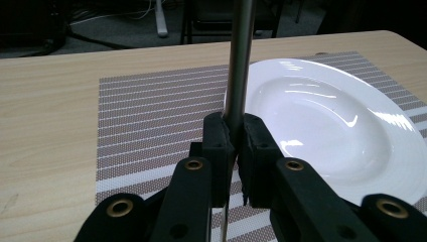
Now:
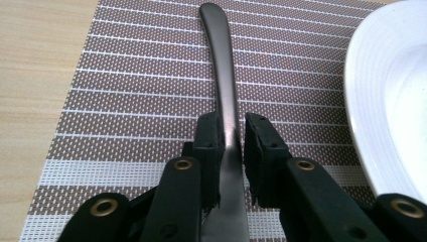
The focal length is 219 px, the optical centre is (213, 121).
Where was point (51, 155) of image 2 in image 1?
[97, 179]
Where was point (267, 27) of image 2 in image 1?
[193, 91]
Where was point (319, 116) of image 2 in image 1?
hidden
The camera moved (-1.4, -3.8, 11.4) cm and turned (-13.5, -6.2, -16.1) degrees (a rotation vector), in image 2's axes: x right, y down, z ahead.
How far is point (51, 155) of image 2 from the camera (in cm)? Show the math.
Same point in image 1: (97, 179)
Lens distortion: small
With the camera's turn undone = (97, 179) rotated by (13.5, 6.2, 16.1) degrees = (124, 97)
Shift in x = 124 − 51 = 73 px
Pixels from centre = 124 − 213 = -89 px
Depth = (focal length × move right − pixels from centre × move ahead) / shift = (219 × (-1.4) − (-89) × 11.4) / 73 = (-306.6 − (-1014.6)) / 73 = 708 / 73 = 9.7 cm
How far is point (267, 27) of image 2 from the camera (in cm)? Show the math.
Same point in image 1: (193, 91)
Lens distortion: small
With the camera's turn undone = (193, 91) rotated by (13.5, 6.2, 16.1) degrees = (233, 35)
Shift in x = 233 − 267 = -34 px
Pixels from centre = 233 − 213 = 20 px
Depth = (focal length × move right − pixels from centre × move ahead) / shift = (219 × (-1.4) − 20 × 11.4) / (-34) = (-306.6 − 228) / (-34) = -534.6 / (-34) = 15.7 cm
